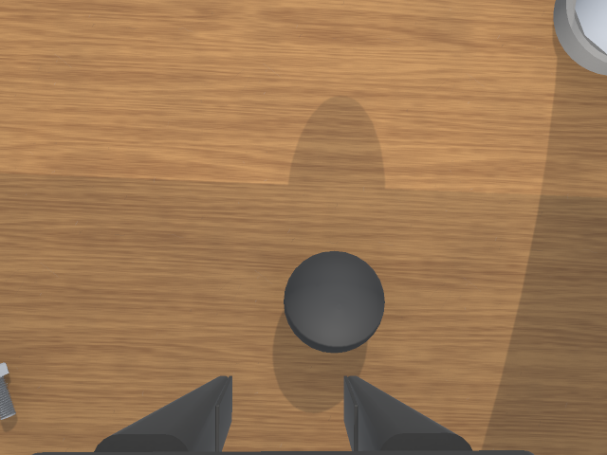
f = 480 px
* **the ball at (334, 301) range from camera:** 28.5 cm
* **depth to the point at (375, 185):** 35.7 cm
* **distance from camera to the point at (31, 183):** 34.8 cm
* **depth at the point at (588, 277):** 35.8 cm
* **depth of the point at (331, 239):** 35.3 cm
